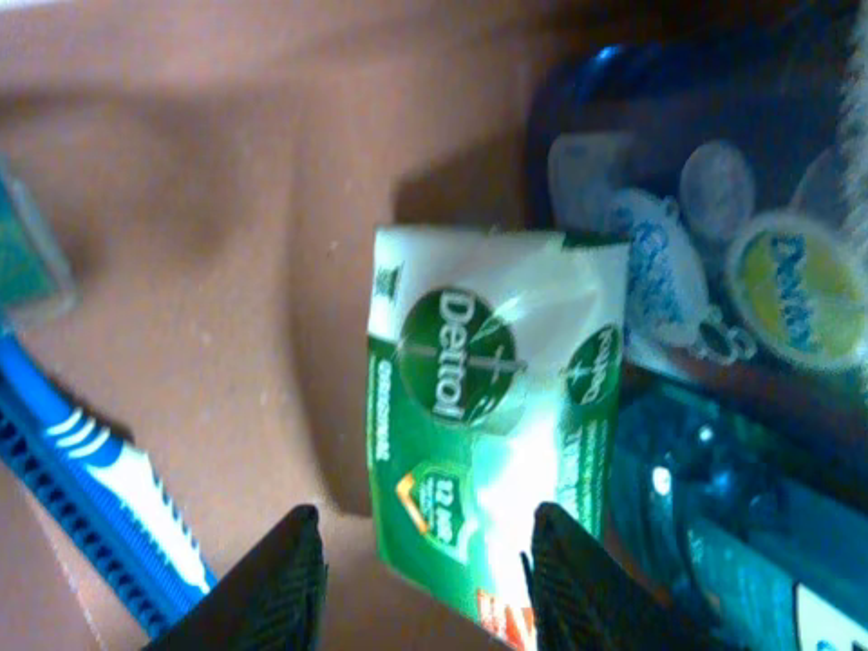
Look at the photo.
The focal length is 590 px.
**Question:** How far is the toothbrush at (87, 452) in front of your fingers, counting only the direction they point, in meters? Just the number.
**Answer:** 0.033

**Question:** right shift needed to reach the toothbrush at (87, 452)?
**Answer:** No.

